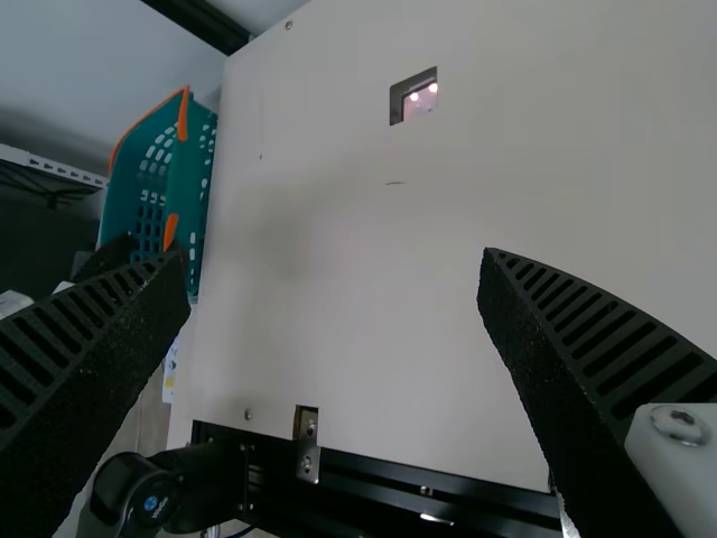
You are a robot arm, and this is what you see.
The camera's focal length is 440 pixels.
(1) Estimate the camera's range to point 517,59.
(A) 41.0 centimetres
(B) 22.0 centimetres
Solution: A
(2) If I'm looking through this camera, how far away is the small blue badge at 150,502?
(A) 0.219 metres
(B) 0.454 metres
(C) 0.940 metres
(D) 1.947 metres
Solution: B
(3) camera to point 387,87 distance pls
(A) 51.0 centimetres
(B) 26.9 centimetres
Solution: A
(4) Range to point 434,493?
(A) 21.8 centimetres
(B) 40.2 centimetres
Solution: B
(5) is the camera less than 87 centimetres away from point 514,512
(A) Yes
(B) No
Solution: A
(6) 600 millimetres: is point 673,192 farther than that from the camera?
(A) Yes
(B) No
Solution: B
